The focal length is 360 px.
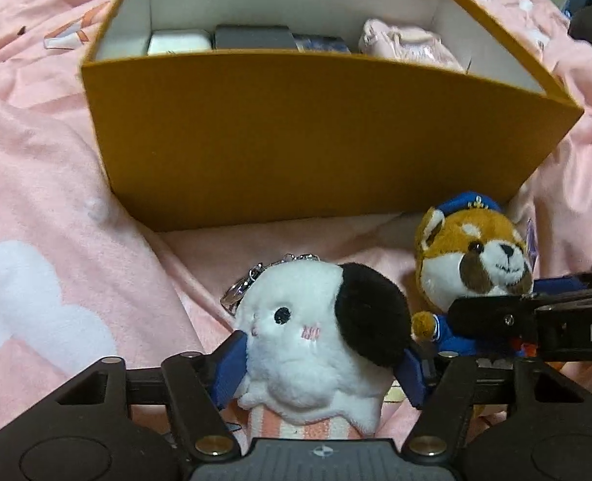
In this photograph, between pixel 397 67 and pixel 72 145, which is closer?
pixel 397 67

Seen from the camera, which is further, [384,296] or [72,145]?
[72,145]

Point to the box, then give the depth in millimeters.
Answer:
(321, 142), 175 millimeters

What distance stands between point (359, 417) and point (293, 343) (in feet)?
0.124

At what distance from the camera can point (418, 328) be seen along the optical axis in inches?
6.81

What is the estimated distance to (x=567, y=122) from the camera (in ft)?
0.612

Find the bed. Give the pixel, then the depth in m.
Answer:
(19, 200), 0.146 m

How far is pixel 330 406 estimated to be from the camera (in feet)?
0.403

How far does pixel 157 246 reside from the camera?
0.195 metres

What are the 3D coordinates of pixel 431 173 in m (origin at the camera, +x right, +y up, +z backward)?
(0.084, 0.043, -0.215)

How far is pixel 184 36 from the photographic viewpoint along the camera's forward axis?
28.6cm

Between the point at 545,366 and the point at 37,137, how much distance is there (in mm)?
257

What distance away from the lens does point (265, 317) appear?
0.461ft

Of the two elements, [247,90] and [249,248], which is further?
[249,248]

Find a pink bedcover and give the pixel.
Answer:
(29, 147)

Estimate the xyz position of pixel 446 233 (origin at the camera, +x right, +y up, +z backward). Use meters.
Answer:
(0.082, 0.004, -0.187)

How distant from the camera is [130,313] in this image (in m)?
0.146

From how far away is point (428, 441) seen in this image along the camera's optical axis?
5.8 centimetres

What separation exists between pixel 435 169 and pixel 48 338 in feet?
0.737

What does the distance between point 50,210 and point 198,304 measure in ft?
0.310
